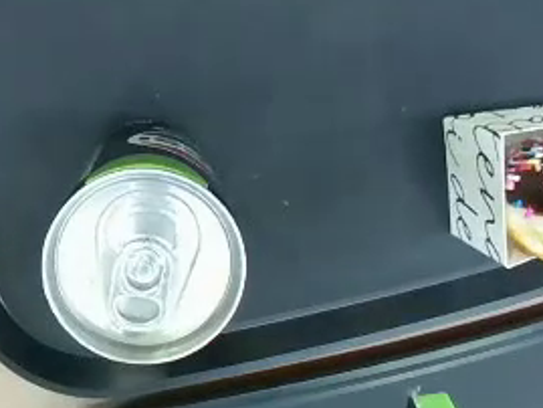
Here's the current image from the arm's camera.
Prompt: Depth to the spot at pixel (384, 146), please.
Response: 30.2 cm

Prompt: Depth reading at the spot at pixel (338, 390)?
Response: 32.5 cm

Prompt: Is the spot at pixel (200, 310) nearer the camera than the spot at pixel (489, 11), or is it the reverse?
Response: the spot at pixel (200, 310)

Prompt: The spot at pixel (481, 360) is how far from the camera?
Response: 33.5 cm

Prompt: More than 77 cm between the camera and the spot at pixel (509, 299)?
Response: no

